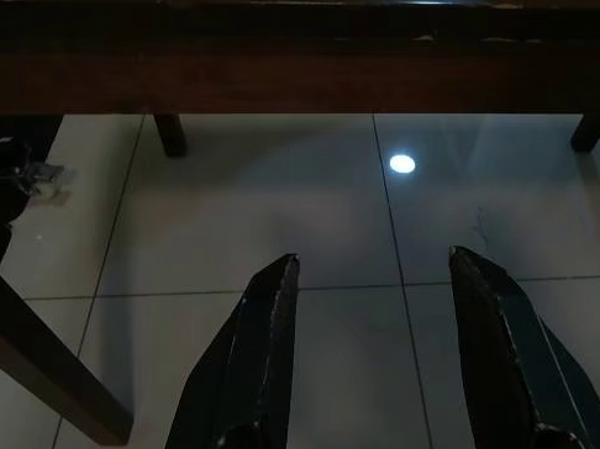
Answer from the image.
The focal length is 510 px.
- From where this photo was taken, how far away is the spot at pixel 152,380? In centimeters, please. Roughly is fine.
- Approximately 86 cm.
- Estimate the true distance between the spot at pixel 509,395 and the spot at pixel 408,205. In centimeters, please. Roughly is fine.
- Approximately 103 cm.
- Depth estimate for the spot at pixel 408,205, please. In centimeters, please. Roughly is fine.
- Approximately 109 cm.
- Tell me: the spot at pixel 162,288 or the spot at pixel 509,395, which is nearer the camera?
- The spot at pixel 509,395.
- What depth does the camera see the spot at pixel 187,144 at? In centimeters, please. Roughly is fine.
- Approximately 121 cm.
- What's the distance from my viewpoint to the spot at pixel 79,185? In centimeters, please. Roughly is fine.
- Approximately 113 cm.
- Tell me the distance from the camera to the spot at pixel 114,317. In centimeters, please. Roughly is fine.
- Approximately 93 cm.
